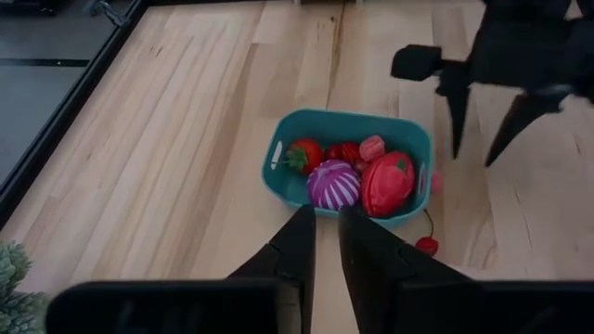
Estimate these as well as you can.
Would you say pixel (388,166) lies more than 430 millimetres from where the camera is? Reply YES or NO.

NO

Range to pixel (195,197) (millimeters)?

359 millimetres

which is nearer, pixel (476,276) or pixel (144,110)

pixel (476,276)

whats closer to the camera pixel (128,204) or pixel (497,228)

pixel (497,228)

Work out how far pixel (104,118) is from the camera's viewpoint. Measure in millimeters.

454 millimetres

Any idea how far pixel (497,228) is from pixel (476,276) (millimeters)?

54 millimetres

